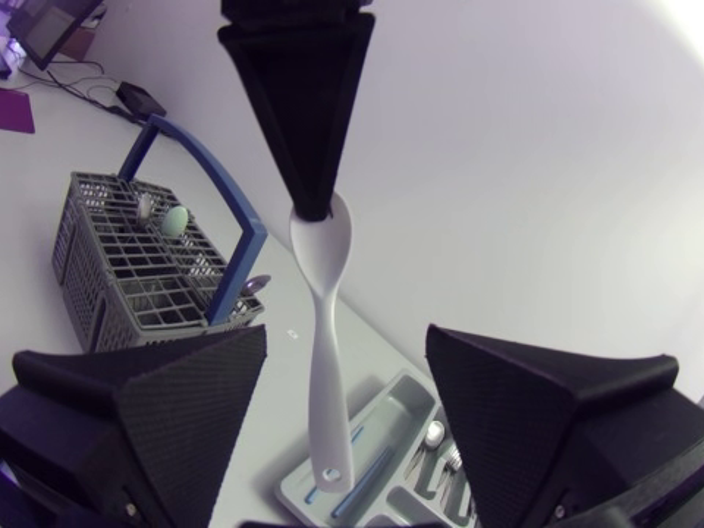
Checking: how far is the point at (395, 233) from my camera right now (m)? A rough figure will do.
0.75 m.
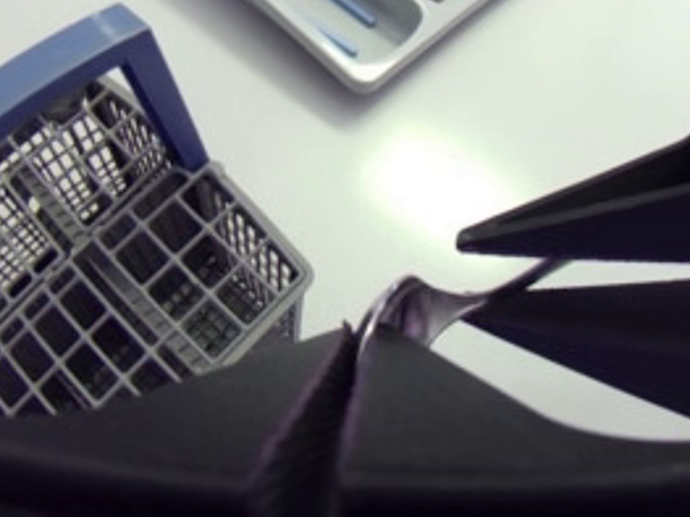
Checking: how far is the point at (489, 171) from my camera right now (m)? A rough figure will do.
0.38 m.
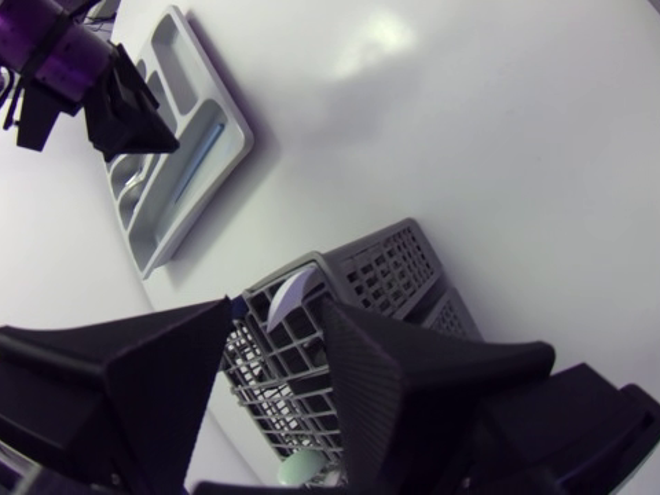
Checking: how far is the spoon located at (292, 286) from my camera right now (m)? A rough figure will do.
0.13 m.
